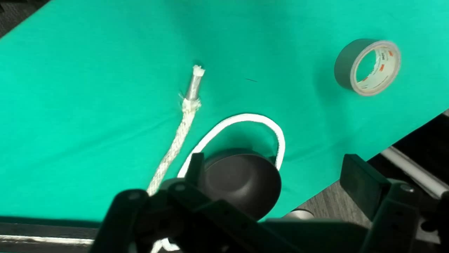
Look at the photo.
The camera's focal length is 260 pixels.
To pick up the tape, how wide is it across, in m? No need to be exact. Reply in plain English.
Answer:
Approximately 0.11 metres.
Camera-to-tape range, in m? No need to be exact. Reply in plain English.
Answer:
Maybe 0.49 metres.
